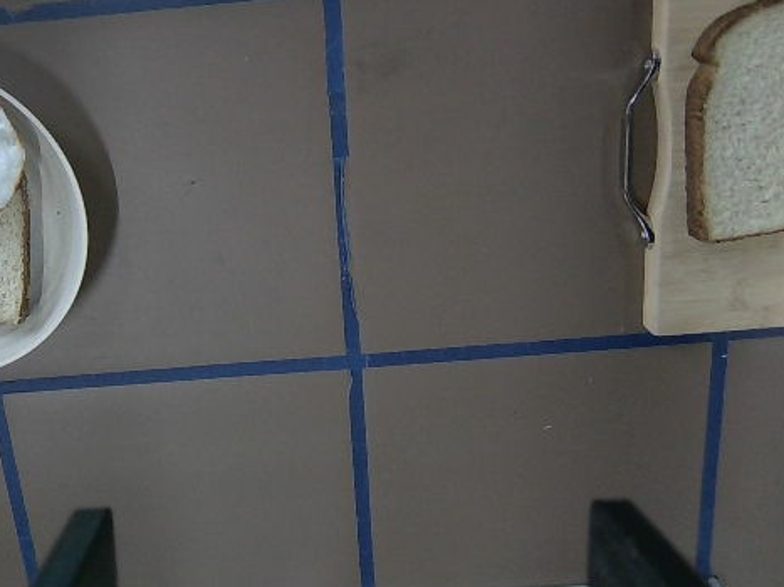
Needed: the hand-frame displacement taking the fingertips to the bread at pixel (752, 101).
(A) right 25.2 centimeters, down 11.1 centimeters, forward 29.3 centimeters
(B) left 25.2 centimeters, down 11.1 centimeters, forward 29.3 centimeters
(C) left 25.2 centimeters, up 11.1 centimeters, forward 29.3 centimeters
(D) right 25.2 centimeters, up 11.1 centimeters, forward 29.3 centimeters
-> D
